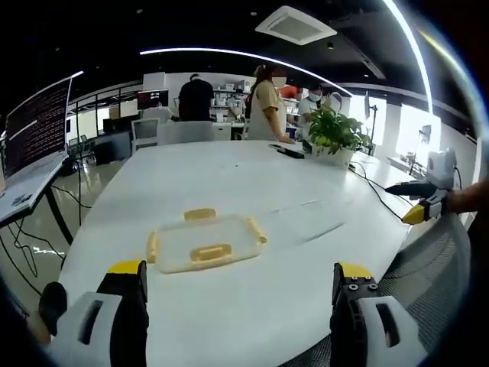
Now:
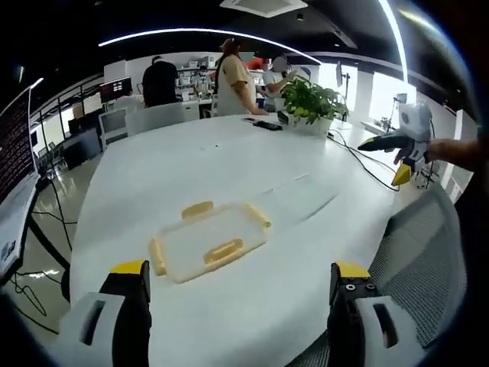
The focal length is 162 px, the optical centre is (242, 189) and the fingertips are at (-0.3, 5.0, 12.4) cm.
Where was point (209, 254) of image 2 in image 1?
[196, 252]
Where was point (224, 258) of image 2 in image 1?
[211, 260]
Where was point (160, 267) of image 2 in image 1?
[151, 255]
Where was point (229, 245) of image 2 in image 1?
[217, 248]
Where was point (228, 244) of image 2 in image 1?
[215, 247]
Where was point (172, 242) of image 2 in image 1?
[169, 239]
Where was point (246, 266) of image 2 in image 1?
[234, 273]
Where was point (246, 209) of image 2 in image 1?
[246, 222]
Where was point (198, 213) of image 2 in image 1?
[199, 218]
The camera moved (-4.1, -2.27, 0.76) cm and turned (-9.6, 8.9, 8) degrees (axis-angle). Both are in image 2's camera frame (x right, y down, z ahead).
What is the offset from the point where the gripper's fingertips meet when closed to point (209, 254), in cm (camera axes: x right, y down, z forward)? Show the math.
Same point in image 1: (196, 252)
Lens distortion: small
With the camera's turn undone = (196, 252) rotated by (9.6, -8.9, -8) degrees = (178, 232)
Disparity in x = 178 - 209 = -31 px
Pixels from centre = 178 - 242 = -64 px
Depth = (focal length * move right - pixels from centre * move ahead) / disparity = (162 * (-4.1) - (-64) * 0.76) / (-31) = (-664.2 - (-48.64)) / (-31) = -615.56 / (-31) = 19.9 cm
Right of the camera ~ -4.3 cm
Down from the camera ~ 8.7 cm
Offset = (right, down, depth) - fingertips = (-4.3, 8.7, 19.9) - (-0.3, 5.0, 12.4) = (-4.0, 3.7, 7.5) cm
Between the fingers? no
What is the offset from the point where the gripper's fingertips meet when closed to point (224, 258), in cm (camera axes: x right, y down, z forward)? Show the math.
Same point in image 1: (211, 260)
Lens distortion: small
With the camera's turn undone = (211, 260) rotated by (9.6, -8.9, -8) degrees = (195, 237)
Disparity in x = 195 - 224 = -29 px
Pixels from centre = 195 - 242 = -47 px
Depth = (focal length * move right - pixels from centre * move ahead) / disparity = (162 * (-4.1) - (-47) * 0.76) / (-29) = (-664.2 - (-35.72)) / (-29) = -628.48 / (-29) = 21.7 cm
Right of the camera ~ -2.6 cm
Down from the camera ~ 9.9 cm
Offset = (right, down, depth) - fingertips = (-2.6, 9.9, 21.7) - (-0.3, 5.0, 12.4) = (-2.3, 4.9, 9.3) cm
Between the fingers? no
